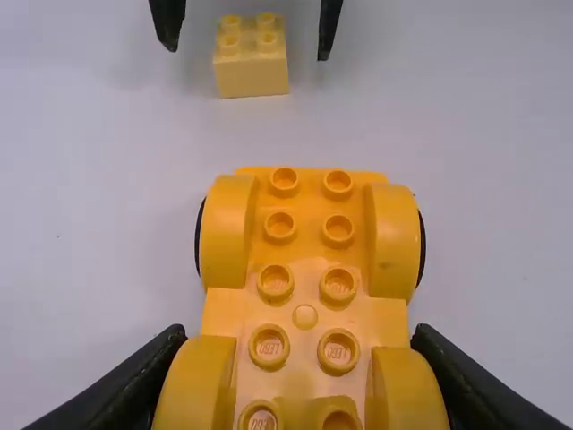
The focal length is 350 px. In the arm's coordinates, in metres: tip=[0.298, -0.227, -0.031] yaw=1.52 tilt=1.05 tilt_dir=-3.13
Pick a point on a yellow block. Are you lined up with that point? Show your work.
Yellow block: at (249, 55)
Where the gripper would land if lowered vertically: (296, 345)
Error right in the image ≈ -0.018 m
Error up in the image ≈ 0.117 m
Image right, in the arm's axes = (cos(yaw), sin(yaw)) = (cos(1.52), sin(1.52)) = (0.051, 0.999)
Image up, in the arm's axes = (-sin(yaw), cos(yaw)) = (-0.999, 0.051)
Move = error right × image right + error up × image up = -0.018 × (0.051, 0.999) + 0.117 × (-0.999, 0.051) = (-0.118, -0.012) m
Goal = tip + move = (0.298, -0.227) + (-0.118, -0.012) = (0.180, -0.239) m
Distance to move = √((-0.118)² + (-0.012)²) = 0.119 m
Lined up (within 0.02 m)? 0.119 ≥ 0.02, so no
